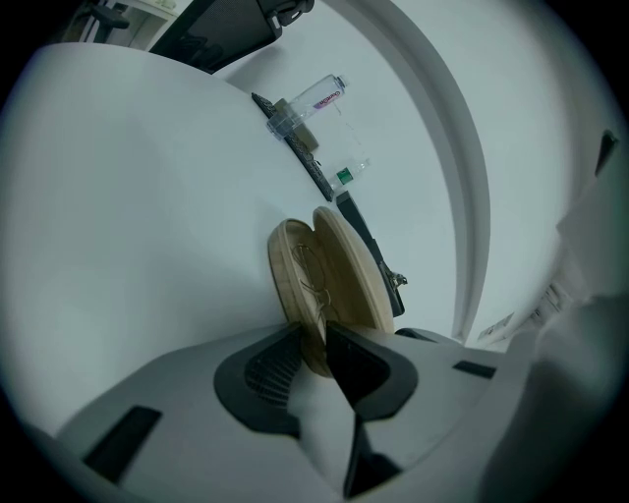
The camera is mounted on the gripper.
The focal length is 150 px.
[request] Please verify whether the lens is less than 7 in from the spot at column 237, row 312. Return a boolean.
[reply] True
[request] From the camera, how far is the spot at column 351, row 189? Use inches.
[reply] Approx. 27.9 in.
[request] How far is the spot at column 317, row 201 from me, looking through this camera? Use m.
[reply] Approx. 0.381 m.
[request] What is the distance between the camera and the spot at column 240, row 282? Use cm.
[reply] Approx. 10.2 cm.
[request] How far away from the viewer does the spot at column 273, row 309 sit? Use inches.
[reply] Approx. 5.0 in.
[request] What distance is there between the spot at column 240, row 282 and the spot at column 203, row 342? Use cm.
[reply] Approx. 4.8 cm.
